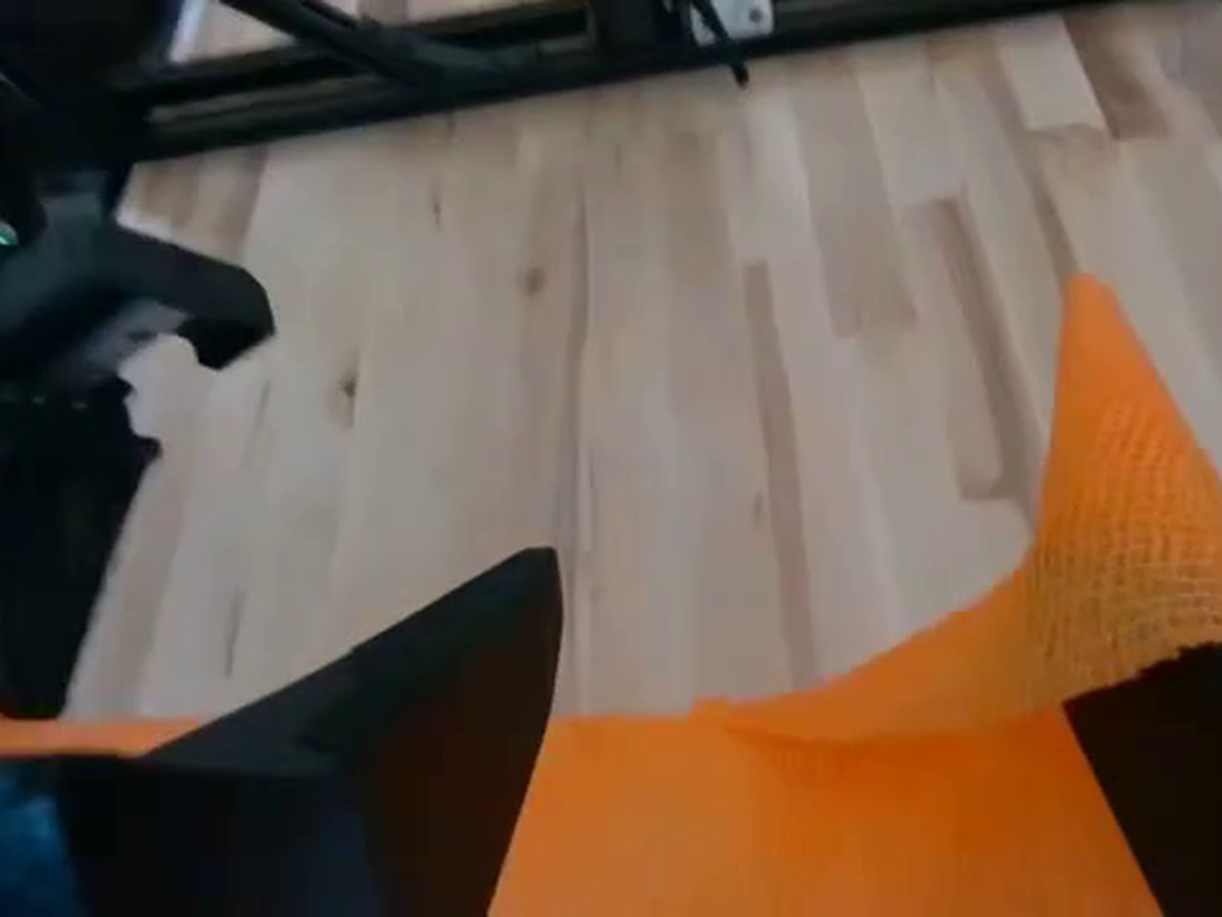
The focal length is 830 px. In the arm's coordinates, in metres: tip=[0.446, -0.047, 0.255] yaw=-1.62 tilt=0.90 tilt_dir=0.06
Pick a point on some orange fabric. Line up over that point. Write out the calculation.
Orange fabric: pixel (884, 793)
Where the gripper would land: (840, 823)
Error right in the picture ≈ 0.018 m
Error up in the picture ≈ 0.011 m
Picture right, in the arm's axes = (cos(yaw), sin(yaw)) = (cos(-1.62), sin(-1.62)) = (-0.049, -0.999)
Picture up, in the arm's axes = (-sin(yaw), cos(yaw)) = (0.999, -0.049)
Move = error right × picture right + error up × picture up = 0.018 × (-0.049, -0.999) + 0.011 × (0.999, -0.049) = (0.010, -0.019) m
New position = tip + move = (0.446, -0.047) + (0.010, -0.019) = (0.456, -0.066) m
Length of the move = √(0.010² + (-0.019)²) = 0.021 m
Lined up to begin with (within 0.02 m)? 0.021 ≥ 0.02, so no
